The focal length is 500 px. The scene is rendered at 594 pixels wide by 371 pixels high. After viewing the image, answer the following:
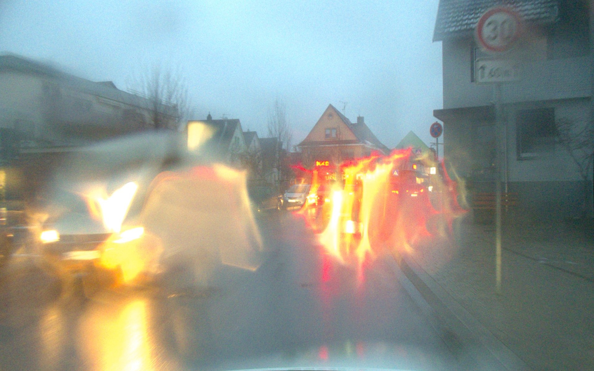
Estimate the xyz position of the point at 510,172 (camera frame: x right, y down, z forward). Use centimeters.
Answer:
(701, -31, 1678)

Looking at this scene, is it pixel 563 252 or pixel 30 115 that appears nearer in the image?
pixel 563 252

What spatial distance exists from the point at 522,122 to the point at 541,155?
3.99 feet

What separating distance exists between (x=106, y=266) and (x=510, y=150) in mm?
13656

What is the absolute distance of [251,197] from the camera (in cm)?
2678

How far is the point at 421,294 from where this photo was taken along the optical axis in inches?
275

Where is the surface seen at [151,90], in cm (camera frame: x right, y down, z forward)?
(-562, -329, 1866)

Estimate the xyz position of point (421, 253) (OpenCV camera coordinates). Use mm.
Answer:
(2592, 1474, 10842)

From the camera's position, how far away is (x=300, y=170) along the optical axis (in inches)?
1801

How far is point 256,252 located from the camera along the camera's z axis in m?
11.4

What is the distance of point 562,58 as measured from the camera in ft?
52.2

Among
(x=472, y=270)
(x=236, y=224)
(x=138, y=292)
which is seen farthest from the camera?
(x=236, y=224)

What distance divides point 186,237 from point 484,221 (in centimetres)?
1095

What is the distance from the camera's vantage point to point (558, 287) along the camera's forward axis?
6.89m

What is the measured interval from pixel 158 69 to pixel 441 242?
12.0 meters

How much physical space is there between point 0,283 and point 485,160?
15.7 metres

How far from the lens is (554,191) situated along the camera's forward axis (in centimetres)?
1617

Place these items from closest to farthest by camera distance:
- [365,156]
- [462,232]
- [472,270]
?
[472,270] → [462,232] → [365,156]

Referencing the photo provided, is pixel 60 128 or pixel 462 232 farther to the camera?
pixel 60 128

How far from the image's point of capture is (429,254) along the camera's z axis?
34.9ft

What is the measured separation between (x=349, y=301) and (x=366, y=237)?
11143mm

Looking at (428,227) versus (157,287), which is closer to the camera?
(157,287)

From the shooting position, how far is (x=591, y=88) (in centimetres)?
1549
